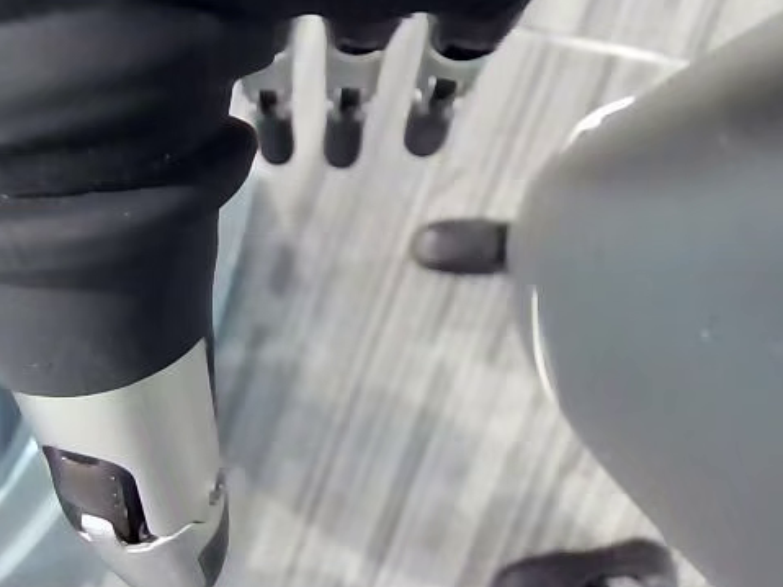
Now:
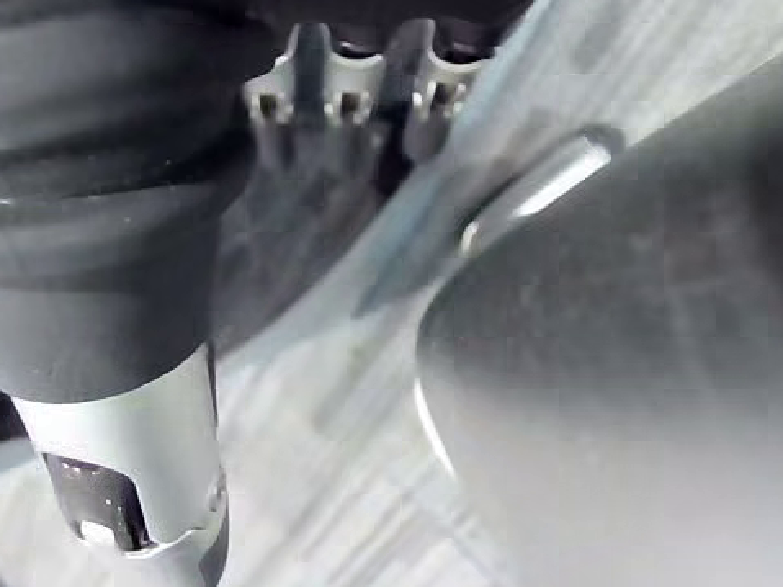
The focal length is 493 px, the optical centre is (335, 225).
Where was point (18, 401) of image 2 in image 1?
on the gripper
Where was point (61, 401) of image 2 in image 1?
on the gripper
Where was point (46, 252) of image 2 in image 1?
on the gripper
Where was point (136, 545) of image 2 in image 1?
on the gripper
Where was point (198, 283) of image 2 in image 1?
on the gripper
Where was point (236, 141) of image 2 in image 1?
on the gripper
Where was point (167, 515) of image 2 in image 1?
moved
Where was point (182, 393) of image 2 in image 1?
on the gripper
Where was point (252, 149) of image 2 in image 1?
on the gripper
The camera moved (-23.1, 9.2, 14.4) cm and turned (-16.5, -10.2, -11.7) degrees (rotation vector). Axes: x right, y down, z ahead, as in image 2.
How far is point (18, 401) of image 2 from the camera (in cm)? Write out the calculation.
Match in image 1: it moves with the camera, so can't triangulate
Estimated depth ≈ 6.2 cm
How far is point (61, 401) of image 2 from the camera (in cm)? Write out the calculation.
Match in image 1: it moves with the camera, so can't triangulate
Estimated depth ≈ 6.2 cm
